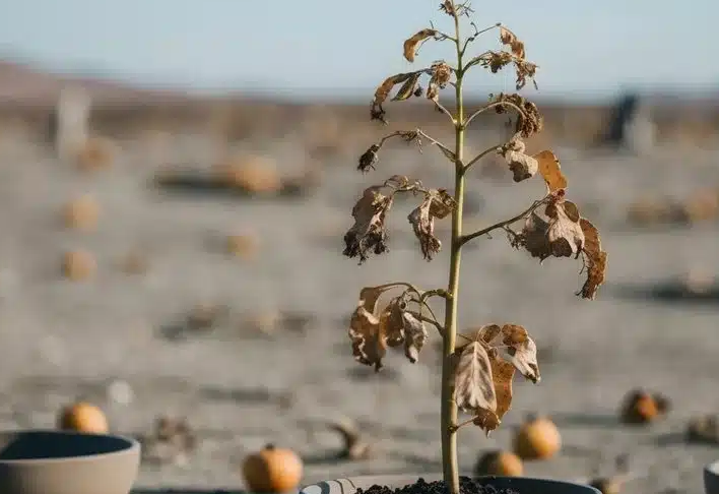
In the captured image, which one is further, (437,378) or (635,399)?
(437,378)

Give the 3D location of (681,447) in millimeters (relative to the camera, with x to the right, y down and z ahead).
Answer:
(2467, 1533, 11043)

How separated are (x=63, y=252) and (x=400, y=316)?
687 inches

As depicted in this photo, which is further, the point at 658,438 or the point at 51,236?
the point at 51,236

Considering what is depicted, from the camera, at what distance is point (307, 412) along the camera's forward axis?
1262 centimetres

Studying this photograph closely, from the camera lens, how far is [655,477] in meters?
9.95

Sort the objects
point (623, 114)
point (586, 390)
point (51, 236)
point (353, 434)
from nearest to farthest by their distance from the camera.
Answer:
1. point (353, 434)
2. point (586, 390)
3. point (51, 236)
4. point (623, 114)

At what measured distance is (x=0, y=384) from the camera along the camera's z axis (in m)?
13.6

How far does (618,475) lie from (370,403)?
360cm

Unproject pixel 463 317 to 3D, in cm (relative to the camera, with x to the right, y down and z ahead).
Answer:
(132, 89, 1845)

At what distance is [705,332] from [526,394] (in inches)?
179

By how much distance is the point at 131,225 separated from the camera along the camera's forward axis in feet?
83.4

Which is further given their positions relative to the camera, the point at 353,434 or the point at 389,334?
the point at 353,434

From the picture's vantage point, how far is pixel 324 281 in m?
21.2

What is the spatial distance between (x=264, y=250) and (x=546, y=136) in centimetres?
2335

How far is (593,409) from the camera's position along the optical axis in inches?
509

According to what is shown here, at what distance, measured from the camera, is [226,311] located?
60.7ft

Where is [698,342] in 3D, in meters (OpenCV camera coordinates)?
(3.97, 1.11, 16.94)

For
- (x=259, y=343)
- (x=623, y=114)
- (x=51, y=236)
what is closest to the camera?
(x=259, y=343)

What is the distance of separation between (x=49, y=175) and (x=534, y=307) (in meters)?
15.0

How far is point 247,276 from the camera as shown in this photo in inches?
844

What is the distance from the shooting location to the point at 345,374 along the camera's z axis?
580 inches

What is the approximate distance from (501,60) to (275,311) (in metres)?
12.8
